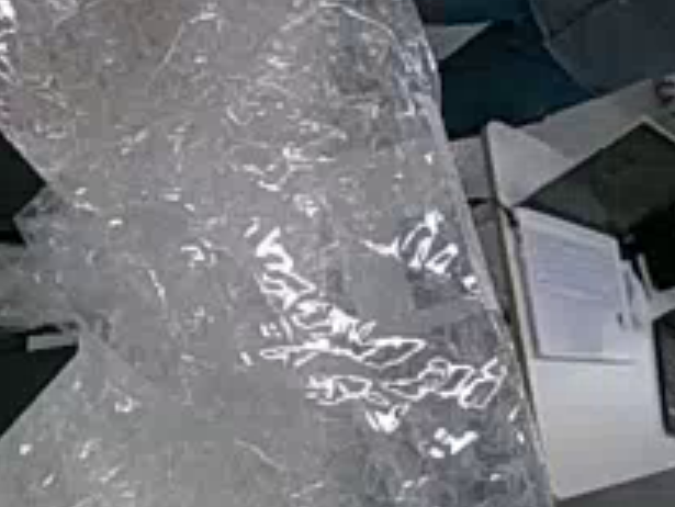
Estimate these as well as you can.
### I'd like the distance from the camera to the spot at x=548, y=327. Tell me briefly.
The spot at x=548, y=327 has a depth from the camera of 108.9 centimeters.

### Judge whether the spot at x=666, y=123 lies more than 970 centimeters away from the camera.
No.

### Is the camera more than 640 centimeters away from the spot at x=607, y=116?
No.

### Tell me how far into the scene the spot at x=584, y=136 sits, measured from the camera. Tell me briefly.
Looking through the camera, the spot at x=584, y=136 is about 330.7 centimeters away.

